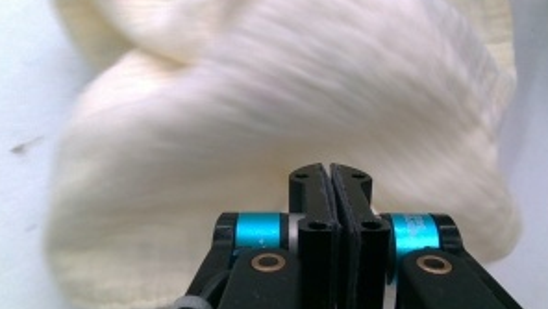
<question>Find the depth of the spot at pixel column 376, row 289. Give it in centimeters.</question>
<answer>7.8 cm</answer>
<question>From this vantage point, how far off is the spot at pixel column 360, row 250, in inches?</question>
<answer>3.0 in</answer>
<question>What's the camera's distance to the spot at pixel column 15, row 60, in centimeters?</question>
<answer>22.7 cm</answer>
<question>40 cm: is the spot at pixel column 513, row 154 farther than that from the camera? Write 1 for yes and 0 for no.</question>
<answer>0</answer>
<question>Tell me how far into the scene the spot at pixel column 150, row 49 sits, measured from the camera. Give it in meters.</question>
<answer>0.156 m</answer>
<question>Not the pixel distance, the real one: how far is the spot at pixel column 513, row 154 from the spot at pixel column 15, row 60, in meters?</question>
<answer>0.263 m</answer>
